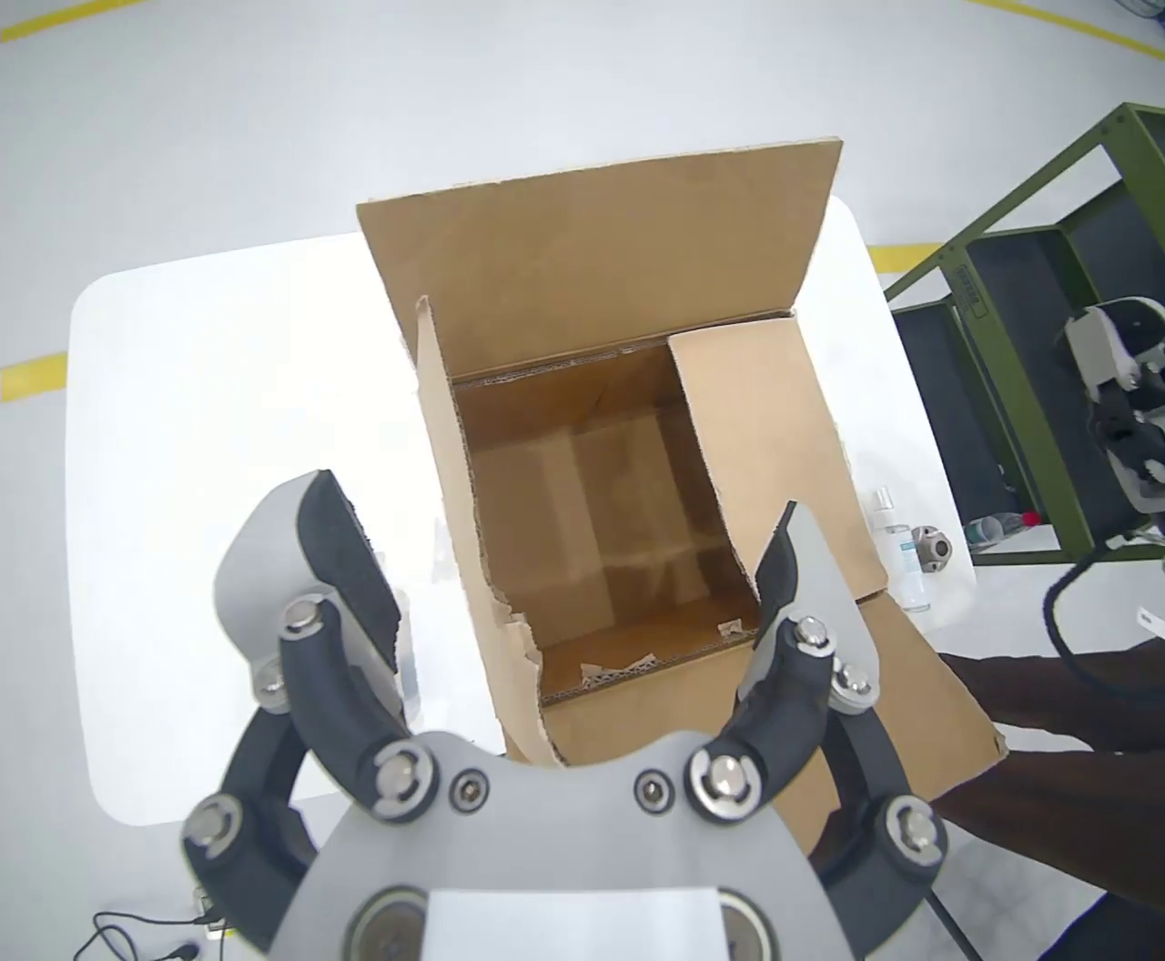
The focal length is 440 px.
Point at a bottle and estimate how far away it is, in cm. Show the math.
Position in the image: (896, 541)
Opposite edges: (880, 487), (913, 612)
Span in pixels = √((913 − 880)² + (612 − 487)²) = 129 px
True span ≈ 14.2 cm
Distance = focal length × true span / span in pixels = 440 × 14.2 / 129 = 48.4 cm
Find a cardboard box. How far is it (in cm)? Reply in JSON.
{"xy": [624, 409], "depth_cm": 47.6}
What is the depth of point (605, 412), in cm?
47.1
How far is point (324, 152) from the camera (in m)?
1.177
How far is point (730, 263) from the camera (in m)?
0.310
